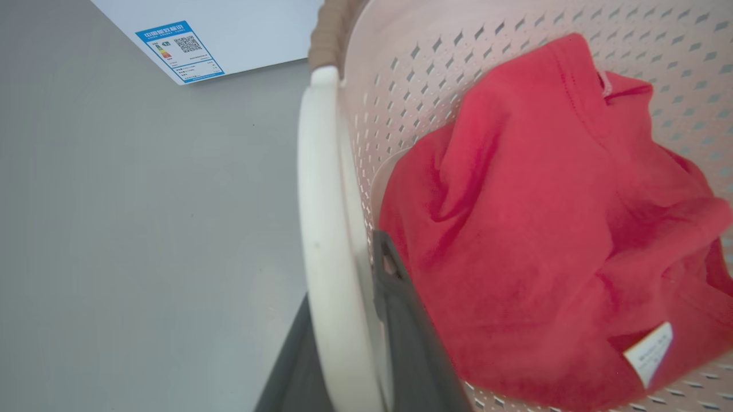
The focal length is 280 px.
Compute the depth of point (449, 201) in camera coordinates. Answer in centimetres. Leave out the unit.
18.2
